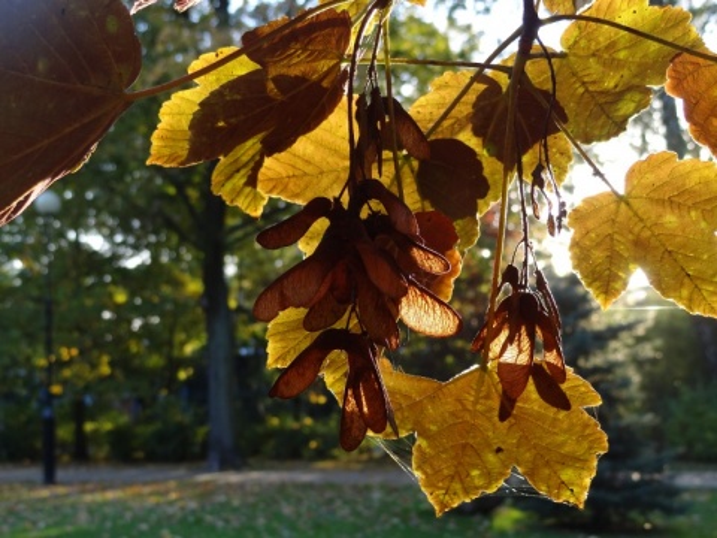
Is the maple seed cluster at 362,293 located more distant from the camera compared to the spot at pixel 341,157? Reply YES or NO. NO.
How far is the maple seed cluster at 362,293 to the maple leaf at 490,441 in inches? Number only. 6.2
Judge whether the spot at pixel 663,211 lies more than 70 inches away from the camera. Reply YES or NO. NO.
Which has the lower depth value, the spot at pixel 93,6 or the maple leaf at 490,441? spot at pixel 93,6
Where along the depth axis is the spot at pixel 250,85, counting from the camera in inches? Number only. 26.3
